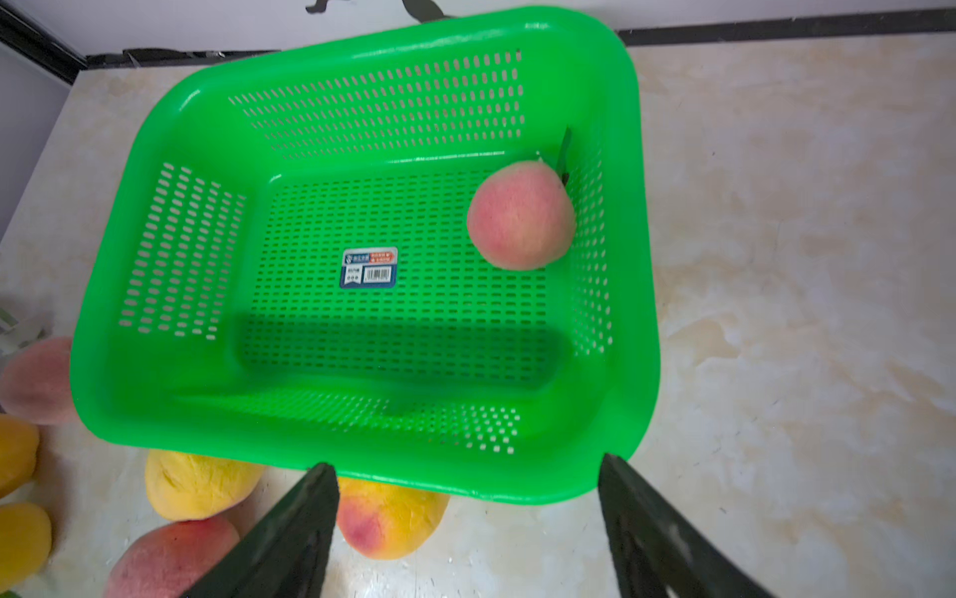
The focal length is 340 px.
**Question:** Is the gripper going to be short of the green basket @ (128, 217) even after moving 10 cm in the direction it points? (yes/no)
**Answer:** Yes.

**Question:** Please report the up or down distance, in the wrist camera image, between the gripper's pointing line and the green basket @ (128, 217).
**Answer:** Up by 1.8 cm.

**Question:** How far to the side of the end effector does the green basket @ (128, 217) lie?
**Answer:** Left by 26.7 cm.

